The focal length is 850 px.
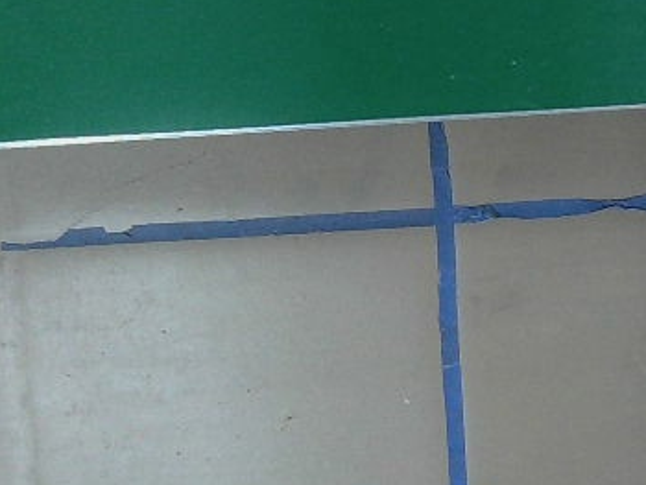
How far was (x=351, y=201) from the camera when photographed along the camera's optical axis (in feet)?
1.585

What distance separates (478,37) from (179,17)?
0.143 m

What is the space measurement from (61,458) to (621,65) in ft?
1.257

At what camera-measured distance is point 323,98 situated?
0.412 metres

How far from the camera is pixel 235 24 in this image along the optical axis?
1.362ft

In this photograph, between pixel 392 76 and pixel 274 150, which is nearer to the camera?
pixel 392 76

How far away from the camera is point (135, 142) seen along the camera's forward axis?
497 mm

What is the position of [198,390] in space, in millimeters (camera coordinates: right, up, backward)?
(-71, -85, -506)

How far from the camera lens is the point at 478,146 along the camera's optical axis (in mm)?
471

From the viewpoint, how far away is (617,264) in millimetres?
466

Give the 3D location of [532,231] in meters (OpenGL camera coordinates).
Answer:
(0.118, 0.006, -0.471)

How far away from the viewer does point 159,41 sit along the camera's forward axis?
0.421 metres

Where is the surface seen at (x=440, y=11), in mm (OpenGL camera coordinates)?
(56, 110, -402)

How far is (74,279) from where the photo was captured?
0.509 metres

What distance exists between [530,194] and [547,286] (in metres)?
0.053

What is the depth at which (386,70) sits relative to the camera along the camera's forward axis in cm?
40.7

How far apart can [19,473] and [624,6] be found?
1.398 feet

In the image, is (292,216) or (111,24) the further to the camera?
(292,216)

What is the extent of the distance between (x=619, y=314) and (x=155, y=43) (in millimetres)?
286

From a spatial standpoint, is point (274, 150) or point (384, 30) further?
point (274, 150)

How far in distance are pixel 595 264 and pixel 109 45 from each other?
0.280 metres
